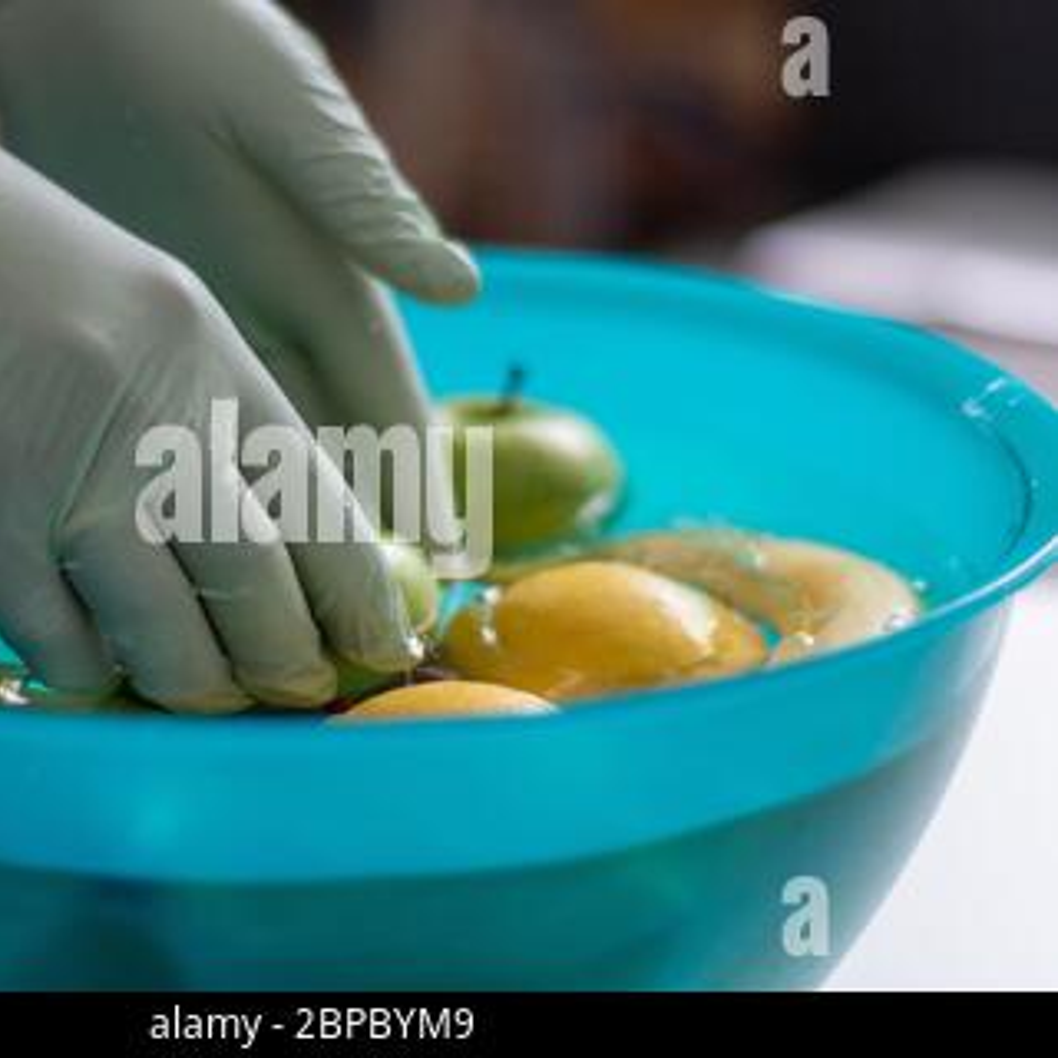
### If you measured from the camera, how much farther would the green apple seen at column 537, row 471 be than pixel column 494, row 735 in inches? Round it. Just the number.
12

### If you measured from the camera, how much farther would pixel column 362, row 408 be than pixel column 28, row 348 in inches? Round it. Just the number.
6

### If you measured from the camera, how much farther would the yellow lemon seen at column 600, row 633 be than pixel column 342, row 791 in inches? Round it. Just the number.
6

